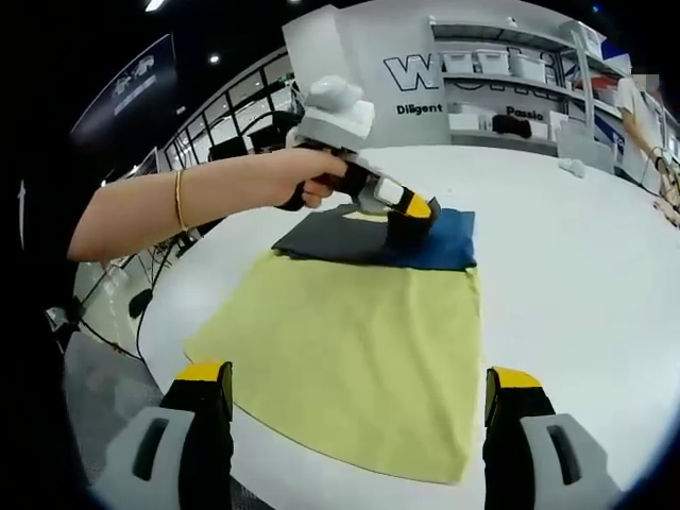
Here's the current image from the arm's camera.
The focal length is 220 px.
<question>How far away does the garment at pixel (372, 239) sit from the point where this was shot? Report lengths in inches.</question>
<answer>About 13.8 inches.</answer>
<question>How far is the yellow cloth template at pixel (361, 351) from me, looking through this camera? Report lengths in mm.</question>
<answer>About 210 millimeters.</answer>
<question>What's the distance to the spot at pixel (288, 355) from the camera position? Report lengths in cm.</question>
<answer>About 22.2 centimeters.</answer>
